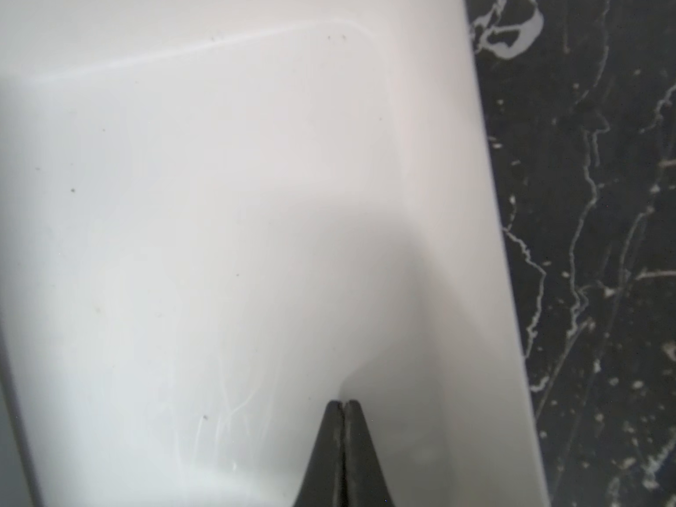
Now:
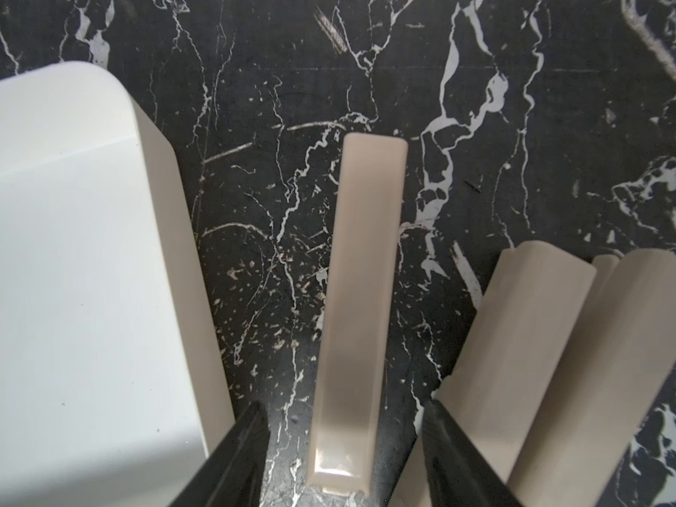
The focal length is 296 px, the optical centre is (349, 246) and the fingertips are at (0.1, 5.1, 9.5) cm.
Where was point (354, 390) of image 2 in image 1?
out of view
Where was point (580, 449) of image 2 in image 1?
out of view
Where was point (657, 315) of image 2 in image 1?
out of view
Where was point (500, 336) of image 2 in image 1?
out of view
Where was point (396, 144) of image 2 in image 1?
out of view
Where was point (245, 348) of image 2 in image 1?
[665, 468]
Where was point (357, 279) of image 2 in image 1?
out of view
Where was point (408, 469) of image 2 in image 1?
out of view
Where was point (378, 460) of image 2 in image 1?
out of view
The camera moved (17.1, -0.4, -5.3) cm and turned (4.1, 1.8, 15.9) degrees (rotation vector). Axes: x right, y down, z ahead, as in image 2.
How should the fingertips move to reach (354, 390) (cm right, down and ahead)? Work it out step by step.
Same point in image 1: out of view, so can't triangulate
Depth ~ 11.8 cm
Right of the camera ~ 0.2 cm
Down from the camera ~ 5.4 cm
From the fingertips = (right, down, depth) - fingertips = (0.2, 5.4, 11.8) - (0.1, 5.1, 9.5) = (0.1, 0.3, 2.3) cm
Would closing now pinch that exact spot? no
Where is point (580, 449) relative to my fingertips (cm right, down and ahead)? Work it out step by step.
Same point in image 1: out of view, so can't triangulate
Depth ~ 11.5 cm
Right of the camera ~ 9.0 cm
Down from the camera ~ 7.4 cm
From the fingertips = (right, down, depth) - fingertips = (9.0, 7.4, 11.5) - (0.1, 5.1, 9.5) = (8.9, 2.3, 2.0) cm
Would closing now pinch that exact spot? no
